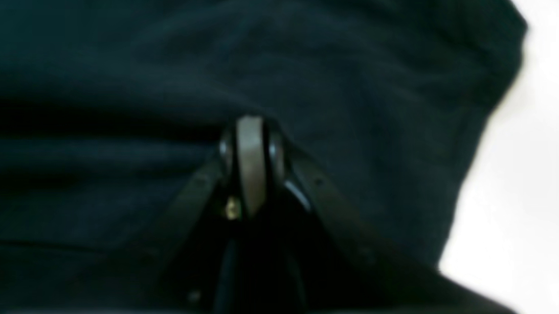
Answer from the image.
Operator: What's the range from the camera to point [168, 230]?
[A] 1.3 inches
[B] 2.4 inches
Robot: [B]
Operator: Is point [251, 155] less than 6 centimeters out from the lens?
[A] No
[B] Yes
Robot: [A]
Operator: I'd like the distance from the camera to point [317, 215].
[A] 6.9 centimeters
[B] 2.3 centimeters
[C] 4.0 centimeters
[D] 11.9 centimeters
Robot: [A]
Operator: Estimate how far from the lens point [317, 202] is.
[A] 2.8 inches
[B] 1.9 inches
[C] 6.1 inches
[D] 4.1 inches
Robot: [A]
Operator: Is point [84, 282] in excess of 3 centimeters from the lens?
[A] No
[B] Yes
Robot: [B]
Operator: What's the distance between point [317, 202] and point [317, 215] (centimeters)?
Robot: 0.4 centimeters.
